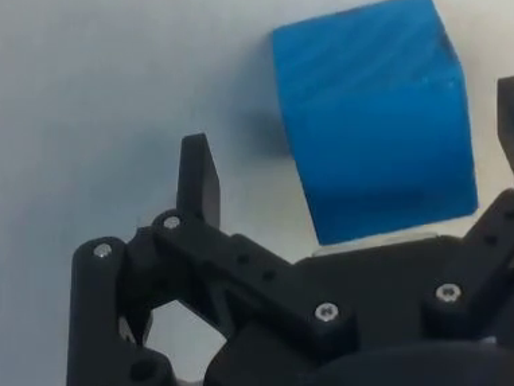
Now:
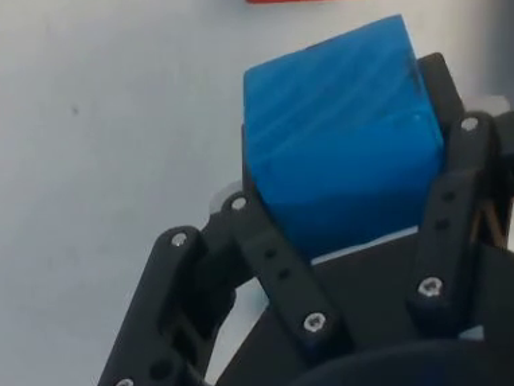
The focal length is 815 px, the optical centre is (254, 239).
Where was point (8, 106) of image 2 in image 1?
hidden
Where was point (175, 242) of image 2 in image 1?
moved
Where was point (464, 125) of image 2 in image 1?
moved
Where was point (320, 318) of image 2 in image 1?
moved
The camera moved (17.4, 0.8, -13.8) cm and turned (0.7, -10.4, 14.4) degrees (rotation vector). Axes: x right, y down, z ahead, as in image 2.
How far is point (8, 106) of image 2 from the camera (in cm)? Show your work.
Same point in image 1: hidden, so can't triangulate
Depth: about 40.2 cm
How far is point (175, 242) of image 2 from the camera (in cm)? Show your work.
Same point in image 1: it moved, so can't triangulate
Depth: about 18.4 cm
